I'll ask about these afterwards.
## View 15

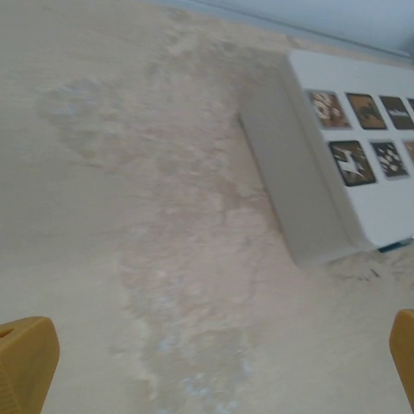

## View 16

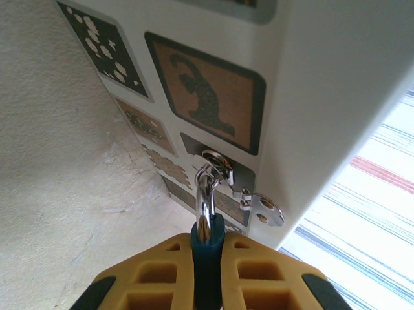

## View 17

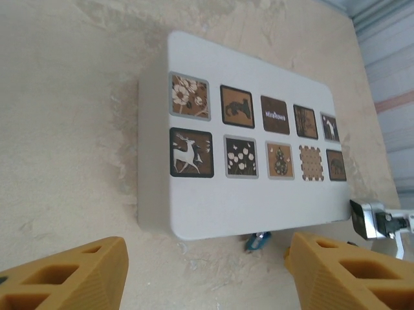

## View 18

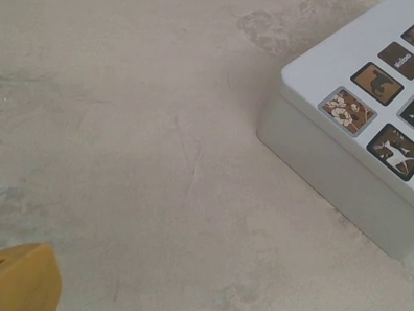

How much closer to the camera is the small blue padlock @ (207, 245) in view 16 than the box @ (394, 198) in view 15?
189 mm.
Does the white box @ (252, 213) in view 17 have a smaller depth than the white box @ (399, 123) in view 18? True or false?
True.
